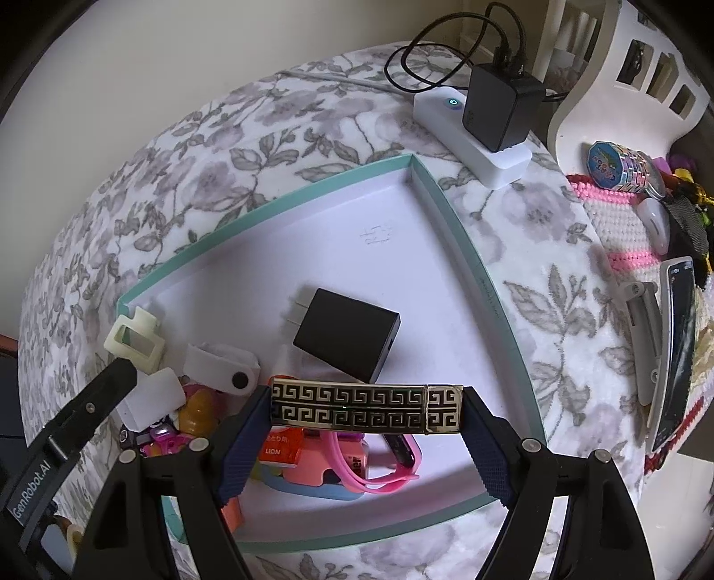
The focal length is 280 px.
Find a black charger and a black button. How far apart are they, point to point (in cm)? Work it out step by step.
Black charger: pixel (346, 330), depth ≈ 15.1 cm
Black button: pixel (239, 380), depth ≈ 14.4 cm
Difference in the image plane ≈ 6.8 cm
Depth difference = 15.1 - 14.4 = 0.7 cm
Total distance = √(difference in the image plane² + depth difference²) = √(6.8² + 0.7²) = 6.8 cm
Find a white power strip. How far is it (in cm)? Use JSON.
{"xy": [462, 142], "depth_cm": 18.2}
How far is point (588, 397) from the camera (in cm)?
14.9
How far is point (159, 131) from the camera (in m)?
0.28
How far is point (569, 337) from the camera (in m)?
0.16
